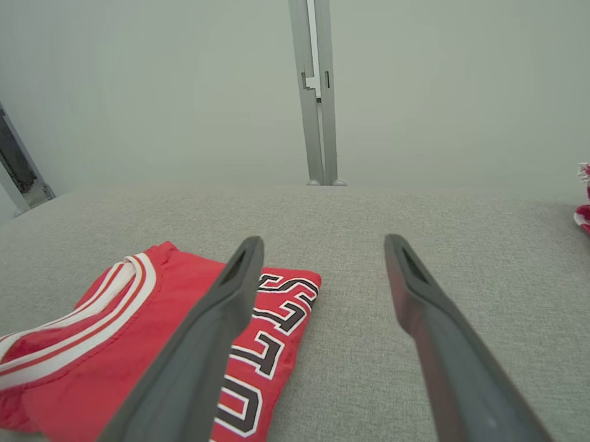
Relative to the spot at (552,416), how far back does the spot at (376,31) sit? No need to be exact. 43 centimeters
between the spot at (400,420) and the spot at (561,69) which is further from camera the spot at (561,69)
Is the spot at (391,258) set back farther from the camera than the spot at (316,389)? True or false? false
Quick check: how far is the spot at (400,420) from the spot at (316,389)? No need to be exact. 6 centimeters
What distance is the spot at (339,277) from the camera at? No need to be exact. 29 centimeters
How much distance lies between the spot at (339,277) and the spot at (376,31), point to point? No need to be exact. 55 centimeters
